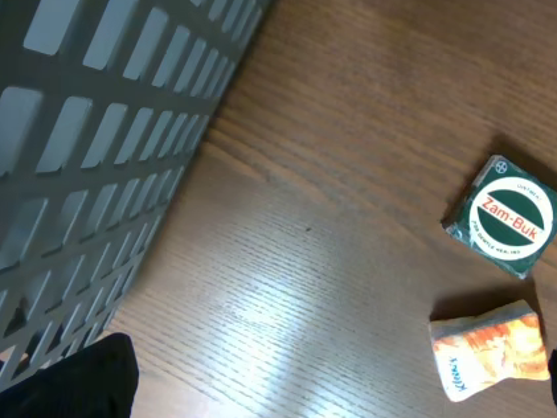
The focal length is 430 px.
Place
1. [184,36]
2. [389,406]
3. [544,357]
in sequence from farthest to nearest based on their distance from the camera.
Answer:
[389,406] → [544,357] → [184,36]

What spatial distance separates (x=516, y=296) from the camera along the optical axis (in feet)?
0.971

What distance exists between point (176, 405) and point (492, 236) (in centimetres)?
28.0

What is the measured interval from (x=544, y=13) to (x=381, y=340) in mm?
263

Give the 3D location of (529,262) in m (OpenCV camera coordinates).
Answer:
(0.168, 0.036, 0.267)

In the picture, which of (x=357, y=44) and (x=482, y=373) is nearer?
(x=482, y=373)

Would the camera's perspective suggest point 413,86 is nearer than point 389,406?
Yes

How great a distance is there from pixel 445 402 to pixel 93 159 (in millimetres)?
295

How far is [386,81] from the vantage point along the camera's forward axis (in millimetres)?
300

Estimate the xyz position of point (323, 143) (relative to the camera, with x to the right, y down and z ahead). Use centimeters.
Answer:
(3.4, -4.8, 31.4)

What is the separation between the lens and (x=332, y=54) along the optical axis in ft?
1.003

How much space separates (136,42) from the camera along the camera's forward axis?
17.0 centimetres

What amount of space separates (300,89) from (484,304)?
8.25 inches

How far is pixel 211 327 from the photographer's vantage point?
0.348 meters

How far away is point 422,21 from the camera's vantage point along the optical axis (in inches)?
11.43

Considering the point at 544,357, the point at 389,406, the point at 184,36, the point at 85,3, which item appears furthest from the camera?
the point at 389,406

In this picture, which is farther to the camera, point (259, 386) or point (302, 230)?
point (259, 386)

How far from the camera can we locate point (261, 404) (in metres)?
0.347

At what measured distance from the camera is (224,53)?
0.265 metres

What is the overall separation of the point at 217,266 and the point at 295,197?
0.081 m

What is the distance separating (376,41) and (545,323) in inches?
9.51

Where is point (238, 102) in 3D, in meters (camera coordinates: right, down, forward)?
(-0.028, -0.078, 0.324)

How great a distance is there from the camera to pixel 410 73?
0.296 m
